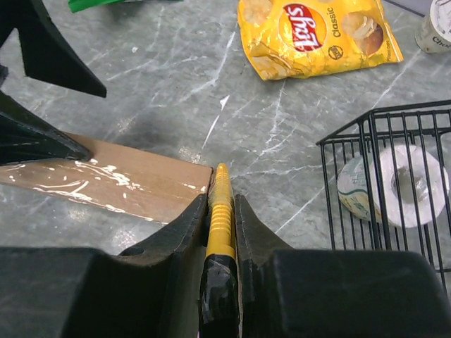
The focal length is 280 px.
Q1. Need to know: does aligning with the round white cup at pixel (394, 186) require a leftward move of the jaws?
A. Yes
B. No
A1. B. No

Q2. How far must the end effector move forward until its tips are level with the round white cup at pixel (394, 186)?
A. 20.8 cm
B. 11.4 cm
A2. B. 11.4 cm

